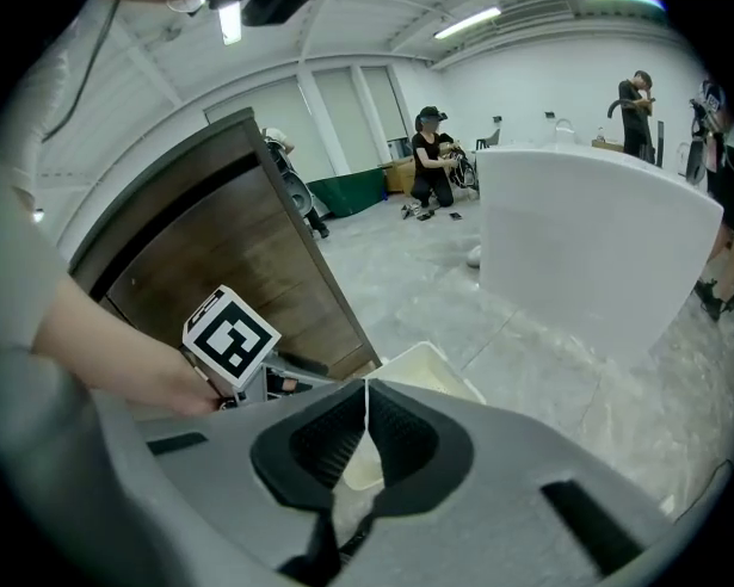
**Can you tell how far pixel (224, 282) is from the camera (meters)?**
0.266 meters

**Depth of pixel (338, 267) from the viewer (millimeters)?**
1391 millimeters

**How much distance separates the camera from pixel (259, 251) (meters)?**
0.276 meters

